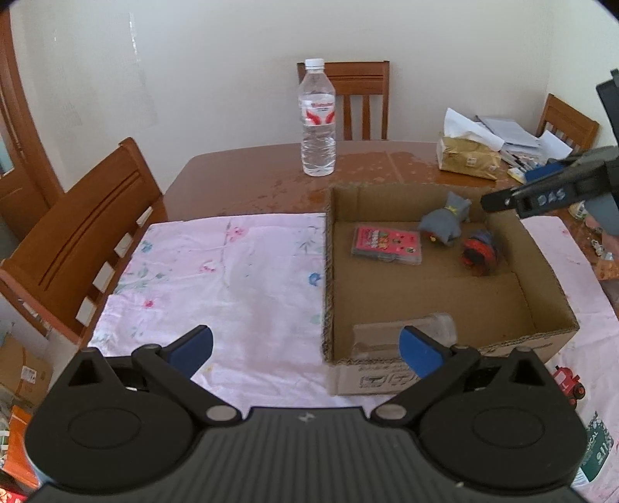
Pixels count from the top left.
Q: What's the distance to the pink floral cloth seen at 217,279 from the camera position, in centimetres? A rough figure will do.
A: 36 cm
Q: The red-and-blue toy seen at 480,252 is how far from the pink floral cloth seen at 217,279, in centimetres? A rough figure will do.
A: 33 cm
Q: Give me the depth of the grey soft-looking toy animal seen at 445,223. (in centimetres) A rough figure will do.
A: 33 cm
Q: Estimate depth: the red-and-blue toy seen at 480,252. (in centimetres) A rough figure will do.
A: 30 cm
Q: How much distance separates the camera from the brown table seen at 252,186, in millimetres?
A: 522 mm
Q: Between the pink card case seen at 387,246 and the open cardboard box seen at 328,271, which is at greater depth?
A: the pink card case
